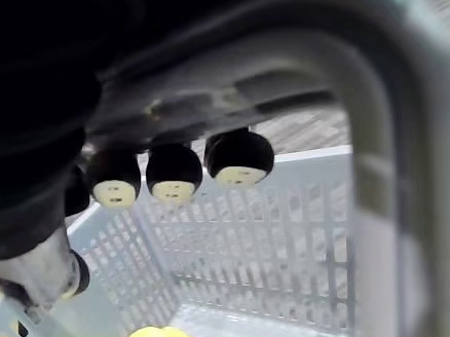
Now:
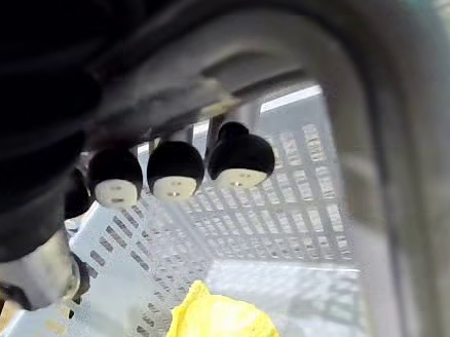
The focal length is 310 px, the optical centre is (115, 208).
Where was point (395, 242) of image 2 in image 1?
on the gripper
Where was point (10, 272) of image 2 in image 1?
on the gripper
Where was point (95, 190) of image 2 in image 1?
on the gripper
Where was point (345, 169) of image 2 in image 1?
on the gripper
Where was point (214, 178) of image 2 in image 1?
on the gripper
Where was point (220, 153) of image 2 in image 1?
on the gripper
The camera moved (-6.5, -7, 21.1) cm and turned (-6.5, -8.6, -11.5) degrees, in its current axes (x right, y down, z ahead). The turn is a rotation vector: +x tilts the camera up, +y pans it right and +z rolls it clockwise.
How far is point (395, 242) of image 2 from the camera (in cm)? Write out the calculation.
Match in image 1: it moves with the camera, so can't triangulate
Depth by eye ≈ 5.4 cm
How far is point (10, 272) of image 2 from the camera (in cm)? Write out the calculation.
Match in image 1: it moves with the camera, so can't triangulate
Depth by eye ≈ 8.0 cm
